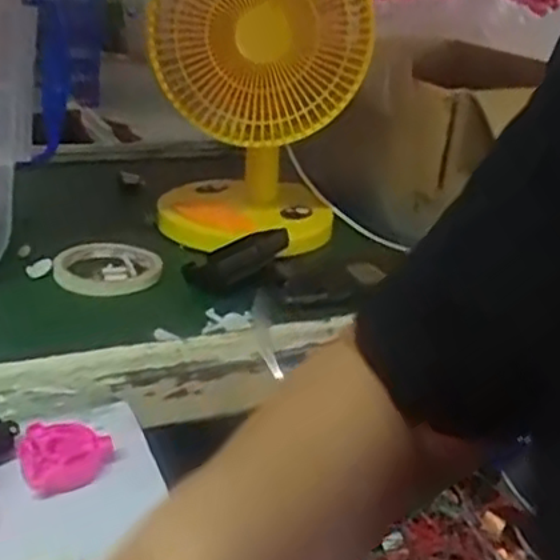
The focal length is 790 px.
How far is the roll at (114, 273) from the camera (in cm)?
75.2
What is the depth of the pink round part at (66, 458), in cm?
49.0
